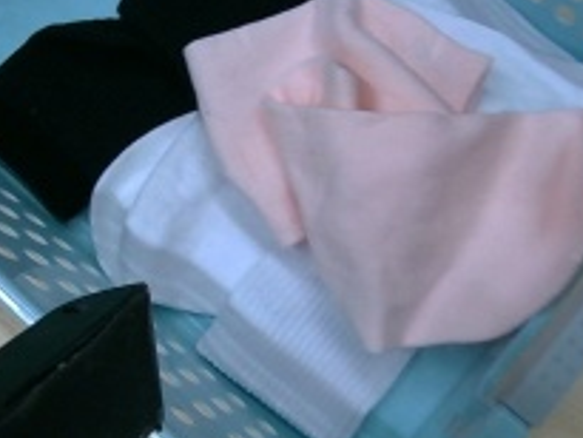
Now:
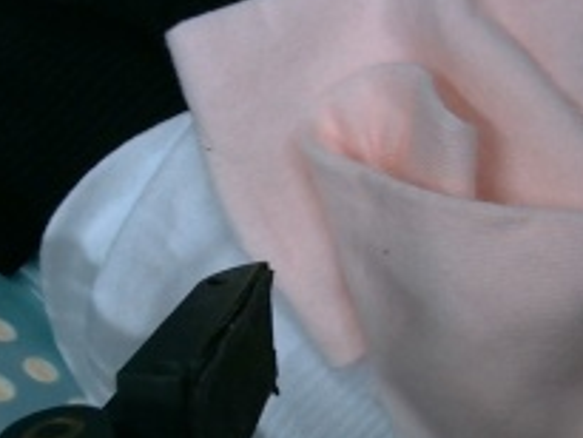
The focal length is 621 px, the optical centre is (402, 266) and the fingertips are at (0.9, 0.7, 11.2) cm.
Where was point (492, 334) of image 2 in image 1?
[371, 183]
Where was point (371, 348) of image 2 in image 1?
[307, 229]
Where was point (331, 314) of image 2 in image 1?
[282, 211]
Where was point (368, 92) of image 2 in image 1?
[300, 75]
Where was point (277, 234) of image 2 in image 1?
[248, 165]
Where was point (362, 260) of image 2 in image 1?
[299, 165]
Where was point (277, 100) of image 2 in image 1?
[248, 85]
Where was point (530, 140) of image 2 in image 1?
[390, 90]
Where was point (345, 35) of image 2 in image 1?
[288, 49]
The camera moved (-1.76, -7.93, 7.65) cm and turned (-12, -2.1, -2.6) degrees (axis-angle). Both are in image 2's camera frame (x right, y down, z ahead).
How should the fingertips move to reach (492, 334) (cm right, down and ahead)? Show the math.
In image 1: (371, 183)
Lens distortion: small
Without the rotation = (371, 183) rotated by (12, 2.1, 2.6) degrees = (400, 44)
Disparity in y = 44 - 334 = -290 px
Pixels from centre = 44 - 266 = -222 px
Depth = (focal length * move down - pixels from centre * move ahead) / disparity = (621 * (-7.93) - (-222) * 7.65) / (-290) = (-4924.53 - (-1698.3)) / (-290) = -3226.23 / (-290) = 11.1 cm
Right of the camera = (x - centre x) * depth / focal length = (492 - 402) * 11.1 / 621 = 1.6 cm
Down from the camera = (y - centre y) * depth / focal length = (334 - 266) * 11.1 / 621 = 1.2 cm
From the fingertips = (right, down, depth) - fingertips = (1.6, 1.2, 11.1) - (0.9, 0.7, 11.2) = (0.7, 0.5, -0.1) cm
If I closed now, would that point be between the fingertips? yes
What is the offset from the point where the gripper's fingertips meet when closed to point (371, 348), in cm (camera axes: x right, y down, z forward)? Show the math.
In image 1: (307, 229)
Lens distortion: small
Without the rotation = (307, 229) rotated by (12, 2.1, 2.6) degrees = (332, 91)
Disparity in y = 91 - 348 = -257 px
Pixels from centre = 91 - 266 = -175 px
Depth = (focal length * move down - pixels from centre * move ahead) / disparity = (621 * (-7.93) - (-175) * 7.65) / (-257) = (-4924.53 - (-1338.75)) / (-257) = -3585.78 / (-257) = 14.0 cm
Right of the camera = (x - centre x) * depth / focal length = (371 - 402) * 14.0 / 621 = -0.7 cm
Down from the camera = (y - centre y) * depth / focal length = (348 - 266) * 14.0 / 621 = 1.8 cm
From the fingertips = (right, down, depth) - fingertips = (-0.7, 1.8, 14.0) - (0.9, 0.7, 11.2) = (-1.6, 1.1, 2.8) cm
If I closed now, would that point be between the fingertips? no
